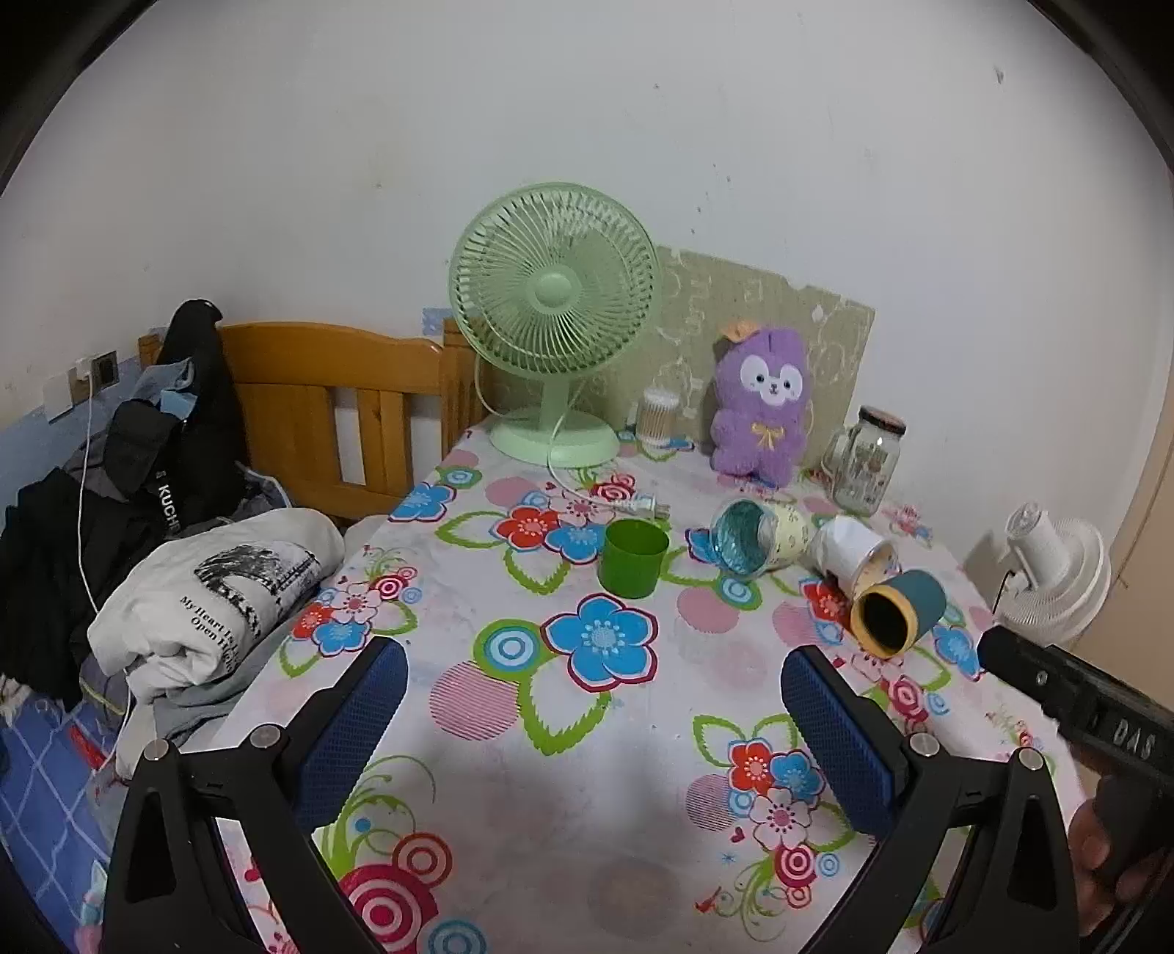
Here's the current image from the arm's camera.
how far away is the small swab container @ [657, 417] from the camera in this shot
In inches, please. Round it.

Relative to the camera, the small swab container @ [657, 417] sits at a depth of 25 inches.

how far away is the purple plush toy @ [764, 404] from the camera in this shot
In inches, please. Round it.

Relative to the camera, the purple plush toy @ [764, 404] sits at a depth of 22 inches.

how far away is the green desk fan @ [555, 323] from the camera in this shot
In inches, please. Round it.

Relative to the camera, the green desk fan @ [555, 323] sits at a depth of 17 inches.

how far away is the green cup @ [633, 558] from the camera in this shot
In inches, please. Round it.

Relative to the camera, the green cup @ [633, 558] sits at a depth of 13 inches.

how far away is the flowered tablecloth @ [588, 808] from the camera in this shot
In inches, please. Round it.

Relative to the camera, the flowered tablecloth @ [588, 808] sits at a depth of 8 inches.

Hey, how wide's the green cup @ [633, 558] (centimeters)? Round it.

To grasp the green cup @ [633, 558], the gripper must open about 5 centimeters.

